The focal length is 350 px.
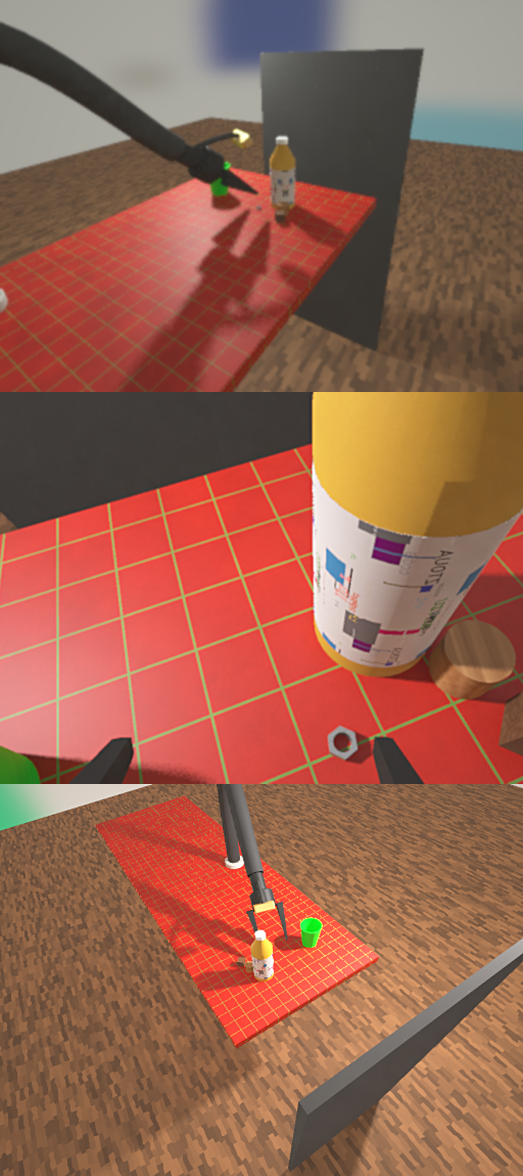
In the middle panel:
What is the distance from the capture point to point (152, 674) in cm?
20.4

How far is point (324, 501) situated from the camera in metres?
0.107

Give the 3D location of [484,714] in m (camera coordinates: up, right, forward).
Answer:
(-0.063, 0.111, 0.168)

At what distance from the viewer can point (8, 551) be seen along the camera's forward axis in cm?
27.2

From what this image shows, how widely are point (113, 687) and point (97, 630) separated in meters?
0.041

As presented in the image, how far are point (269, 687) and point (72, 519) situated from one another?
0.676ft

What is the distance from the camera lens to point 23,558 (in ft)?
0.872

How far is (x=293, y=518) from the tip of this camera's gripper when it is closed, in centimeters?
17.1

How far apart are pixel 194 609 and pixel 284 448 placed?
20.13 inches

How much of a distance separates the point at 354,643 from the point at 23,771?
0.541 ft

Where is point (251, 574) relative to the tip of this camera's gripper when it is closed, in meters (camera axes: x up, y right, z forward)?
(0.064, -0.003, 0.108)

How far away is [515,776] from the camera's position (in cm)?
15.2

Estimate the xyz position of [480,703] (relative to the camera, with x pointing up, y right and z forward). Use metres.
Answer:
(-0.059, 0.111, 0.171)

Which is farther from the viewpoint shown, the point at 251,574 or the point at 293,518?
the point at 293,518

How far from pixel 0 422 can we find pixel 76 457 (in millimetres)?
93

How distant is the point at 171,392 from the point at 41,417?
17.7 centimetres

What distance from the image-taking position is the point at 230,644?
0.207 meters

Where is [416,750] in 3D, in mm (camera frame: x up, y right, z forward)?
(-78, 75, 164)

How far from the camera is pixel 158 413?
53.6 centimetres

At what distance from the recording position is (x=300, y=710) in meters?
0.182

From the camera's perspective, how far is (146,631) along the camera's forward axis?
0.720ft
